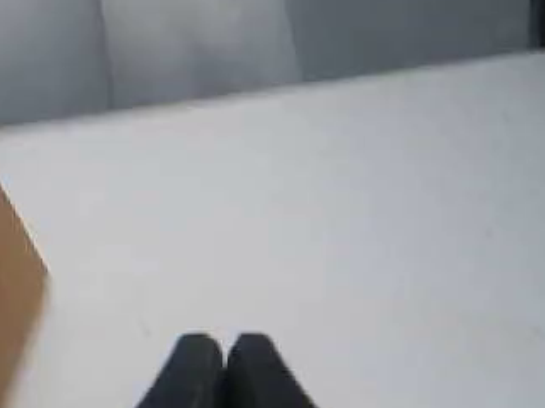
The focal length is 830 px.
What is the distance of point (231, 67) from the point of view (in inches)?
31.94

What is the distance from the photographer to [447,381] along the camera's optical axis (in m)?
0.40

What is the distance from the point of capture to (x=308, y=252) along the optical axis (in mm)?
505

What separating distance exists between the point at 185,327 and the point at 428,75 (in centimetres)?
35.8

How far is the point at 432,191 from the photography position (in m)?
0.55

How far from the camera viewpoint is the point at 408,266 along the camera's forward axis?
1.586 feet

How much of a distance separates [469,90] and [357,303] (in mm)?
283

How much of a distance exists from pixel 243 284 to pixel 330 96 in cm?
26.1

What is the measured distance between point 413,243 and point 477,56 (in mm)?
482

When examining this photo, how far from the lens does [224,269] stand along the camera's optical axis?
0.50 metres

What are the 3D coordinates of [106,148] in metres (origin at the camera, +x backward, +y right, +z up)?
(-0.657, -0.132, 0.044)

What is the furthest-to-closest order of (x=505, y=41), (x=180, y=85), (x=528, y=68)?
1. (x=505, y=41)
2. (x=180, y=85)
3. (x=528, y=68)

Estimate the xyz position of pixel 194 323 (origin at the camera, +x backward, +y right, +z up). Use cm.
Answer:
(-45.7, -4.3, -6.6)

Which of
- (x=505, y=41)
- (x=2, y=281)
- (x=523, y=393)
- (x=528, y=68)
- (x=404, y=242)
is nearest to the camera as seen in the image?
(x=523, y=393)

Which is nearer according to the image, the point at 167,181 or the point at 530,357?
the point at 530,357

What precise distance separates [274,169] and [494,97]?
0.19 metres

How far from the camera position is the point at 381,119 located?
65.0 cm

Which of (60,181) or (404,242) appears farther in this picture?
(60,181)

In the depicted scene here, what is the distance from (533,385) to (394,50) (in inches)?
21.67

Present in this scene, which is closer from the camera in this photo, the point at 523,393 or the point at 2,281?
the point at 523,393

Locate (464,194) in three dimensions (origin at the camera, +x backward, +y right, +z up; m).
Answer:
(-0.543, 0.121, 0.006)

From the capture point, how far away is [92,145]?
2.185 feet

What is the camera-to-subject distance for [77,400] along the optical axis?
415mm
